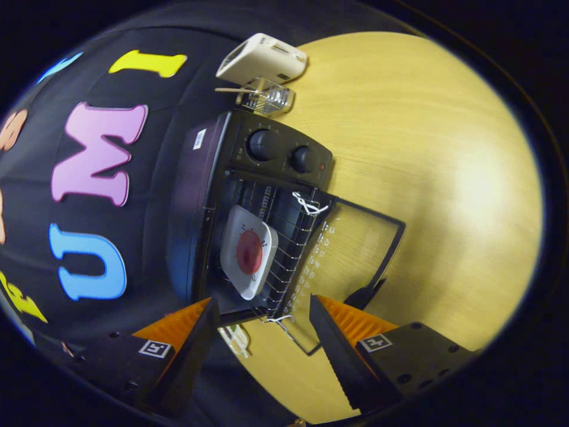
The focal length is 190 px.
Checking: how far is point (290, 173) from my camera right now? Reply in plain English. Roughly 0.222m.
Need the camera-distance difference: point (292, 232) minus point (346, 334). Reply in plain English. That's about 0.189m.
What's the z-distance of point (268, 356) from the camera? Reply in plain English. 0.304m from the camera.
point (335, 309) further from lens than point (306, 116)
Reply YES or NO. NO
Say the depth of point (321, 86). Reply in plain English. It's 0.319m away.
